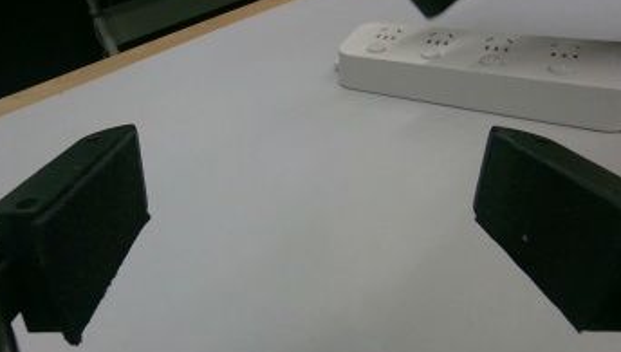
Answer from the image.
**Guess how far the spot at pixel (111, 197) is from the lens. Round it. Say it as you would aloud.**
Three inches

**depth check: the spot at pixel (450, 264) vs the spot at pixel (78, 233), which is farther**
The spot at pixel (450, 264)

**What depth would a depth sensor at the camera report for the spot at pixel (242, 74)? Round it. Say it as you would aloud.**
Fifteen inches

**Which is farther from the spot the photo was taken from, the spot at pixel (537, 147) or the spot at pixel (475, 333)?**
The spot at pixel (475, 333)

**How far apart are the spot at pixel (537, 147) and the spot at pixel (111, 197) in real space, point to point? Round it. Say it as you would aloud.**
Four inches

**Kindly provide the distance between the spot at pixel (609, 260) and the spot at pixel (475, 333). Round it. Say it as you would aloud.**
Five inches

